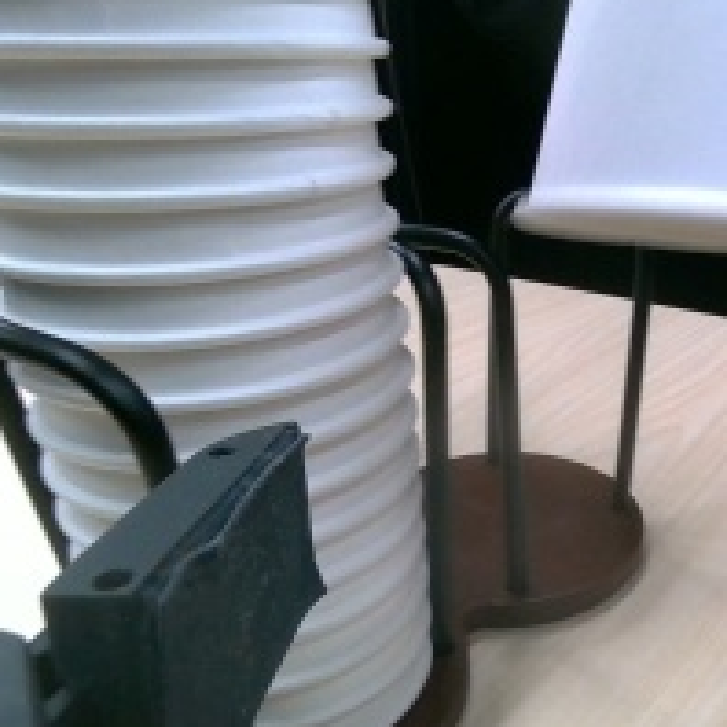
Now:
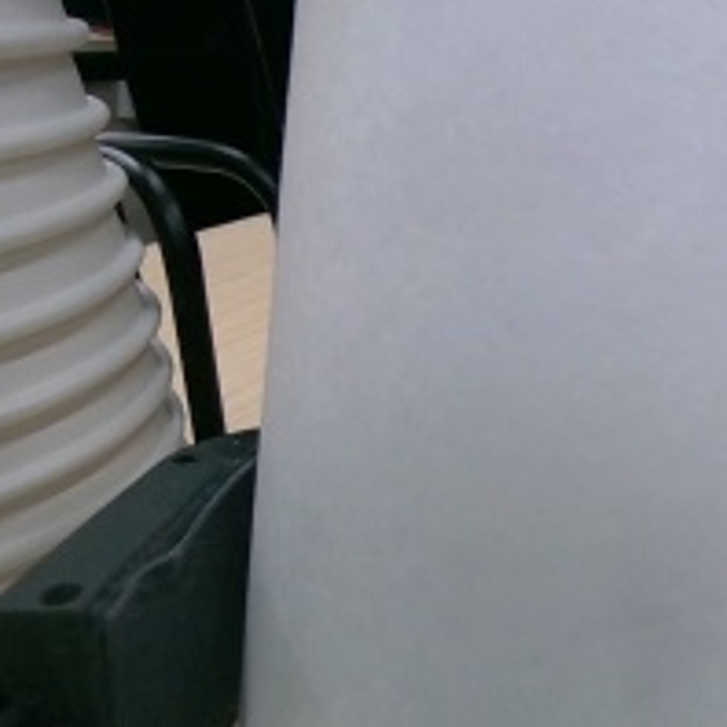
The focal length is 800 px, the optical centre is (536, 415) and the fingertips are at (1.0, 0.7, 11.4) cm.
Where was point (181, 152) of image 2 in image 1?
[427, 238]
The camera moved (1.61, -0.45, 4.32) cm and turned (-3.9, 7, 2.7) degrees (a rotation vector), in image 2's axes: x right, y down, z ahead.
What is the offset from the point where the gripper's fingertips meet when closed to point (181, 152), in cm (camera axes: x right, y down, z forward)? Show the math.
Match in image 1: (427, 238)
Lens distortion: small
Corrected for the turn = (427, 238) rotated by (3.9, -7, -2.7) degrees = (312, 183)
Parallax in x = 312 - 181 = 131 px
Pixels from centre = 312 - 536 = -224 px
Depth = (focal length * move right - pixels from centre * move ahead) / parallax = (800 * 1.61 - (-224) * 4.32) / 131 = (1288 - (-967.68)) / 131 = 2255.68 / 131 = 17.2 cm
Right of the camera = (x - centre x) * depth / focal length = (181 - 536) * 17.2 / 800 = -7.6 cm
Down from the camera = (y - centre y) * depth / focal length = (152 - 415) * 17.2 / 800 = -5.7 cm
Offset = (right, down, depth) - fingertips = (-7.6, -5.7, 17.2) - (1.0, 0.7, 11.4) = (-8.6, -6.4, 5.8) cm
Would closing now pinch that exact spot? no
